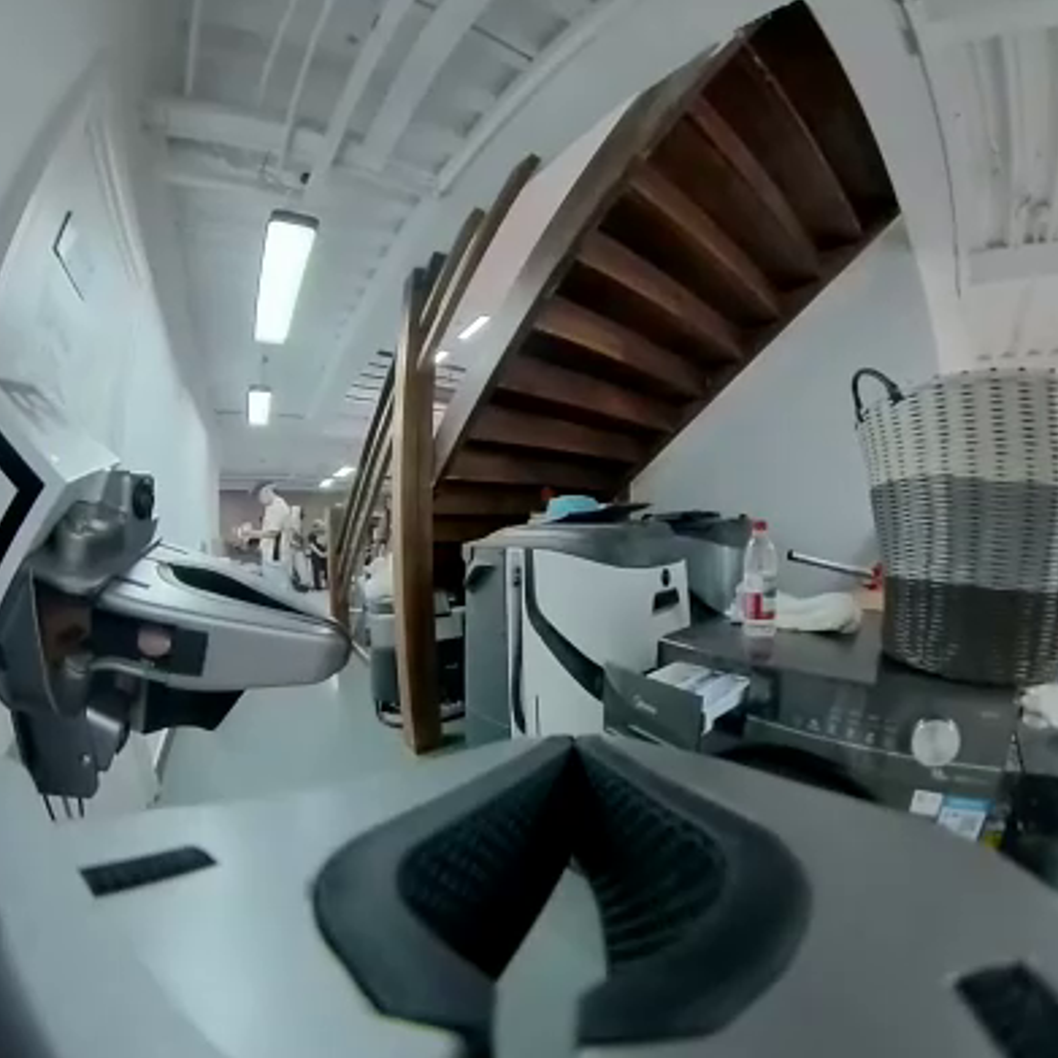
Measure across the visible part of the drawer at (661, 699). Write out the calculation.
Actual size ≈ 19.8 cm
Edges: (603, 686), (724, 714)
Size in the image = sqrt((724 - 603)^2 + (714 - 686)^2) = 124 px
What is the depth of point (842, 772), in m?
0.48
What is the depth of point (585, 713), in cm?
101.4
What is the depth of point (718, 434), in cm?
210.7
